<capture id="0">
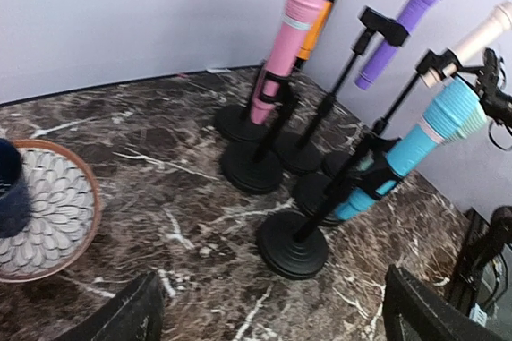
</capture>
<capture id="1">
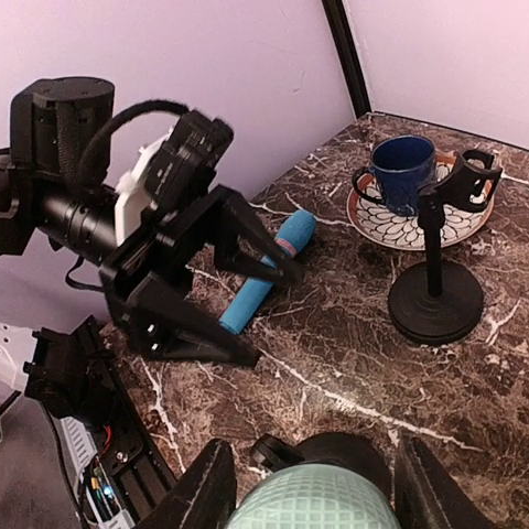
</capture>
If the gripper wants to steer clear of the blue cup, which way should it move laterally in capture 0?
Right.
